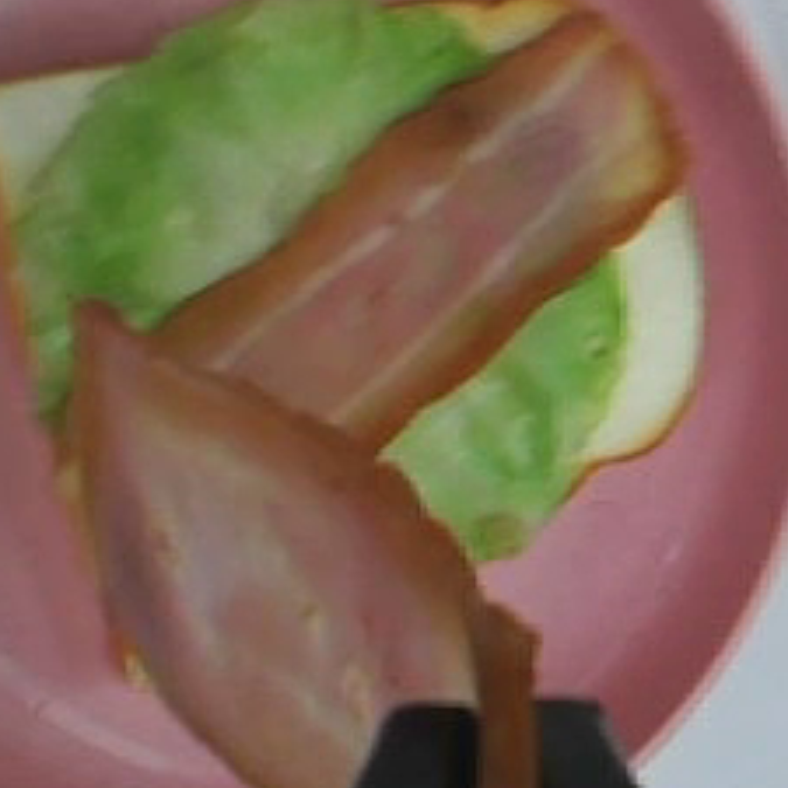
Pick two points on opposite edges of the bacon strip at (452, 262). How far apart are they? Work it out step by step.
Physical size ≈ 4.3 cm
Endpoints: (362, 156), (512, 332)
Size in pixels = √((512 - 362)² + (332 - 156)²) = 231 px
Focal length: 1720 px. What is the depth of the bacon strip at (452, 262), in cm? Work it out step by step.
Depth = focal length · physical size / size in pixels = 1720 · 4.3 / 231 = 32.0 cm
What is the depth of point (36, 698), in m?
0.319
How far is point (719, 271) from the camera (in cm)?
36.5
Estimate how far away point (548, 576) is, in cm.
35.8
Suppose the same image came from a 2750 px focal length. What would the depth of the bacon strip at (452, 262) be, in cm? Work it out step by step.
Depth = focal length · physical size / size in pixels = 2750 · 4.3 / 231 = 51.2 cm
